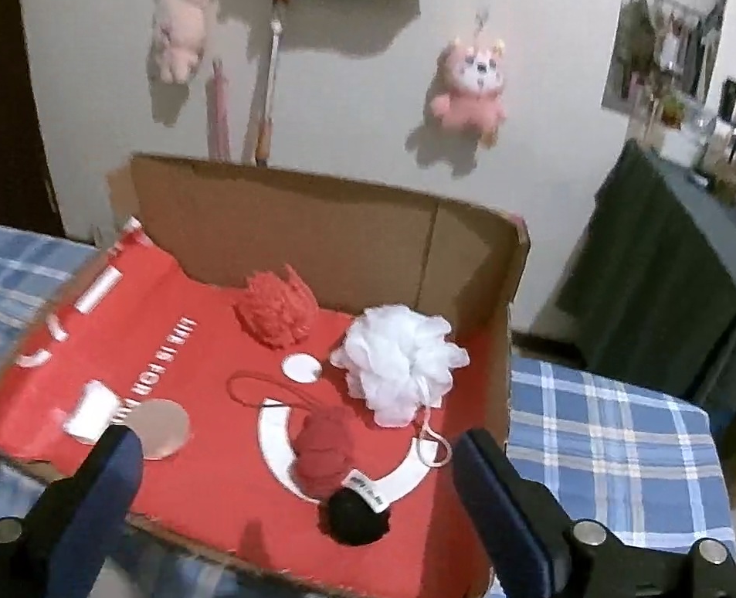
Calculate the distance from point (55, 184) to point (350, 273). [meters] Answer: Around 1.646 metres
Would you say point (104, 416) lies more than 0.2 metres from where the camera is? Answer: Yes
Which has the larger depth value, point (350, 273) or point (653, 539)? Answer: Point (350, 273)
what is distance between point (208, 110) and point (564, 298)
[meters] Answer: Around 1.199 metres
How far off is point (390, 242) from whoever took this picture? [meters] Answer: Around 0.403 metres
